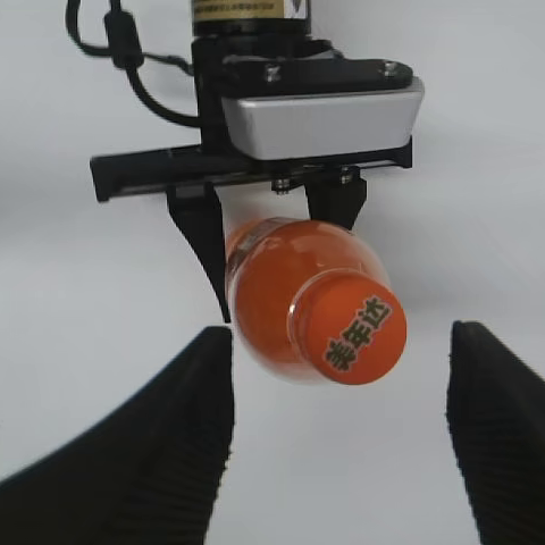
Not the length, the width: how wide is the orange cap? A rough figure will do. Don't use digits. three centimetres
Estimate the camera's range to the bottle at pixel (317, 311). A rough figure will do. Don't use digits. fifteen centimetres
